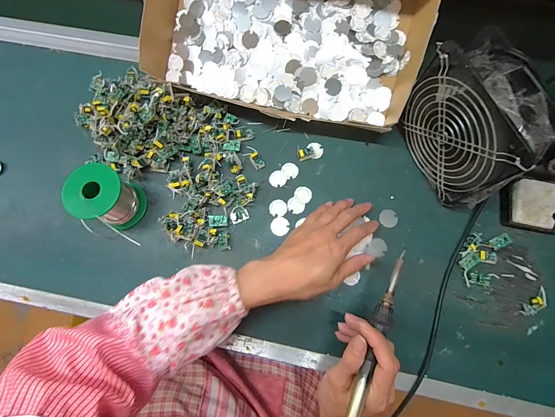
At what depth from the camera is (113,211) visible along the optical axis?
1.276 feet

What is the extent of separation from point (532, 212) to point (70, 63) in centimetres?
70.7

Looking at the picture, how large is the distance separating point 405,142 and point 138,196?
1.280 ft

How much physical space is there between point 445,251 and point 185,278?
1.082 ft

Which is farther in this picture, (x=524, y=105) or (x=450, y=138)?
(x=450, y=138)

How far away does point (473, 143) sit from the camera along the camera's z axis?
0.978 feet

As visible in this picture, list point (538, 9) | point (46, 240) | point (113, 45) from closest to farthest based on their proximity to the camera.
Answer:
point (46, 240) → point (538, 9) → point (113, 45)

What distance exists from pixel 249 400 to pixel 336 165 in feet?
1.23

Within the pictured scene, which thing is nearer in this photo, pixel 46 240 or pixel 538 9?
pixel 46 240

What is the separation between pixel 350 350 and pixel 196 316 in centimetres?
15.6

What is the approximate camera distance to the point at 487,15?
0.47 metres

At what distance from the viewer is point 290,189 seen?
0.40 metres

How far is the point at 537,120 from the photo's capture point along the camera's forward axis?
10.41 inches

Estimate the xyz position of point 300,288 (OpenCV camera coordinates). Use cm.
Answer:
(2.5, 8.5, 30.0)

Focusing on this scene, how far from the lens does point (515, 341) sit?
346mm

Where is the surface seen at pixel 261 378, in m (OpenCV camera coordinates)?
(-0.027, 0.287, 0.475)

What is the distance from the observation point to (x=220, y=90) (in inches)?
16.91

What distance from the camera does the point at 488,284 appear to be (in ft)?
1.17

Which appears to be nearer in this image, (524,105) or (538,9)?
(524,105)

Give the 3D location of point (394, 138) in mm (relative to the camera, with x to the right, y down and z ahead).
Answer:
(170, -101, 409)

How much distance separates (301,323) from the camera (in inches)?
14.24

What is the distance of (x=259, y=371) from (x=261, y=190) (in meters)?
0.31

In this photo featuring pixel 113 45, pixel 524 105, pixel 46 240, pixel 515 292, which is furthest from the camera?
pixel 113 45
